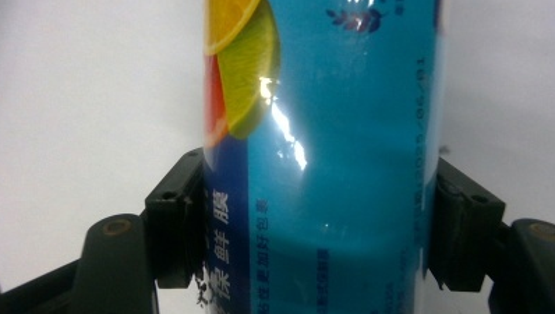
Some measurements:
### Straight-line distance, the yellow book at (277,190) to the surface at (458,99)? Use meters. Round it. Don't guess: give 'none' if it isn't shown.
none

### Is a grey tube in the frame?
Nope.

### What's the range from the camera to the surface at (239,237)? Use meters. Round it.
0.06 metres.

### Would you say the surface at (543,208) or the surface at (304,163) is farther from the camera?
The surface at (543,208).

